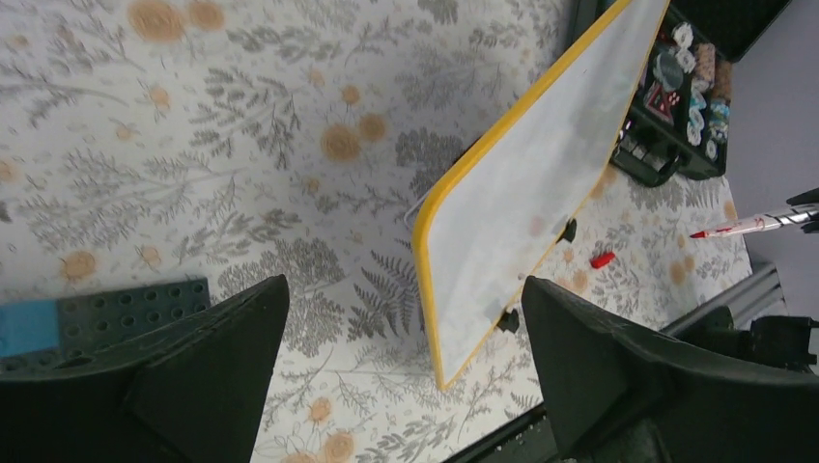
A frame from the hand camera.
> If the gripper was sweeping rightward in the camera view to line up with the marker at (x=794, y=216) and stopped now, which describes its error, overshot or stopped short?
stopped short
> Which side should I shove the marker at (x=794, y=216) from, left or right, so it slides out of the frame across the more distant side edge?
right
